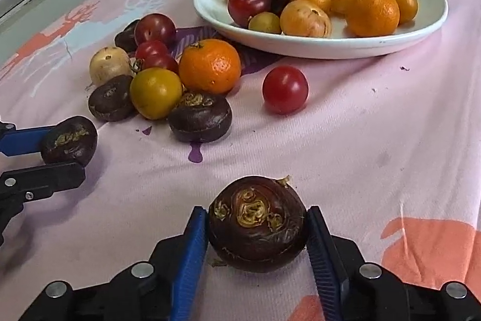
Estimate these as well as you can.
where is the dark fruit seen at [257, 229] relative to the red cherry tomato seen at [284, 88] in camera left/right, up/down, forward/back terms?
(A) 0.016 metres left; 0.065 metres down; 0.075 metres back
(B) 0.016 metres left; 0.065 metres up; 0.075 metres back
Answer: (A)
Assess: is the dark fruit seen at [257, 229] narrow enough for a finger spread of 0.01 metres?
(A) Yes
(B) No
Answer: (B)
Is the width of the red cherry tomato seen at [284, 88] shorter than 0.015 metres?
(A) Yes
(B) No
Answer: (B)
